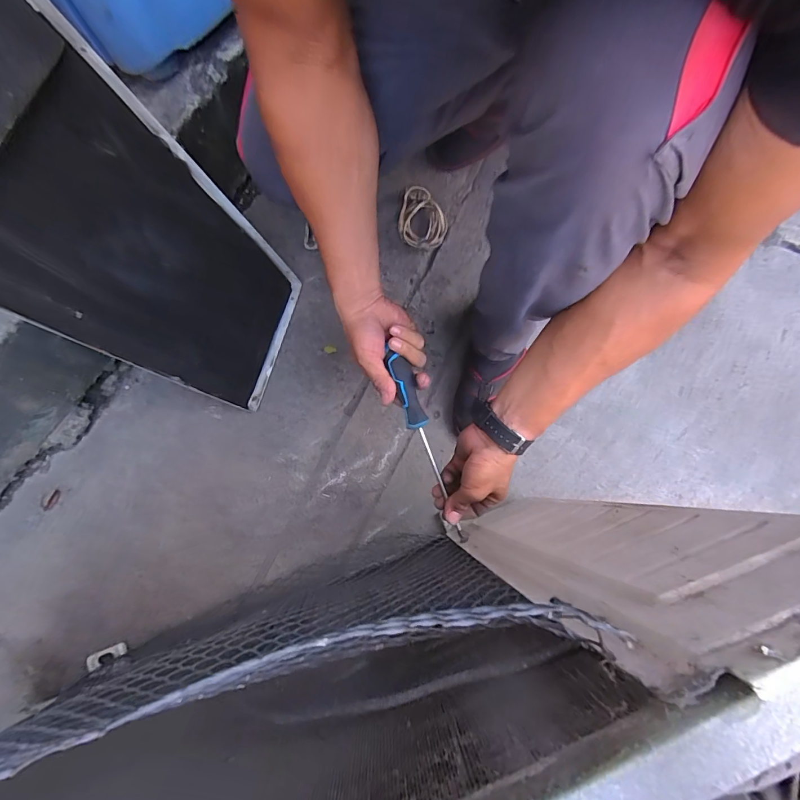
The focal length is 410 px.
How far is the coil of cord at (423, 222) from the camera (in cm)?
69.9
